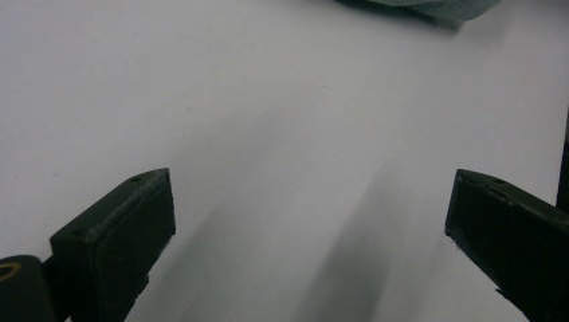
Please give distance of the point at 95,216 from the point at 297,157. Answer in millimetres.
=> Somewhere around 90 millimetres.
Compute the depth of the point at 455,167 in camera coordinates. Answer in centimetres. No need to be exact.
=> The depth is 15 centimetres.
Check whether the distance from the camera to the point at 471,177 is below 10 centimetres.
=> yes
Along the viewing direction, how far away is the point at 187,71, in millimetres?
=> It's roughly 153 millimetres from the lens.
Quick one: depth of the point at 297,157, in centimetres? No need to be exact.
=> Its depth is about 14 centimetres.
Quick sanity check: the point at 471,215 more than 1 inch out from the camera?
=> yes
